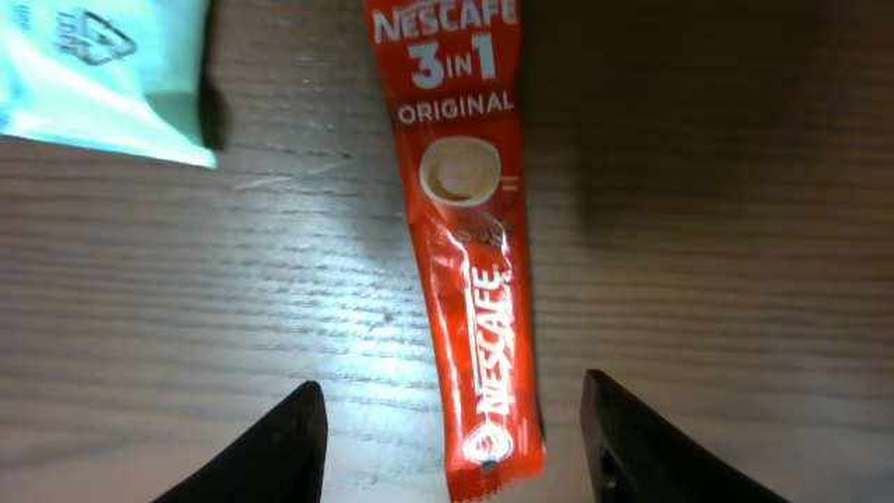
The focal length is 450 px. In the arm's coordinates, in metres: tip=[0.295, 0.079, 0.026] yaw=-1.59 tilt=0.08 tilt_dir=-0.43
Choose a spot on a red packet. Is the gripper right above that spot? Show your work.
Red packet: pixel (444, 41)
Spot straight below the gripper: (439, 340)
Offset right in the image ≈ 0.001 m
Offset up in the image ≈ 0.073 m
Image right, in the arm's axes = (cos(yaw), sin(yaw)) = (cos(-1.59), sin(-1.59)) = (-0.019, -1.000)
Image up, in the arm's axes = (-sin(yaw), cos(yaw)) = (1.000, -0.019)
Move = offset right × image right + offset up × image up = 0.001 × (-0.019, -1.000) + 0.073 × (1.000, -0.019) = (0.073, -0.002) m
New position = tip + move = (0.295, 0.079) + (0.073, -0.002) = (0.368, 0.077) m
Length of the move = √(0.073² + (-0.002)²) = 0.073 m
Lined up (within 0.02 m)? 0.073 ≥ 0.02, so no
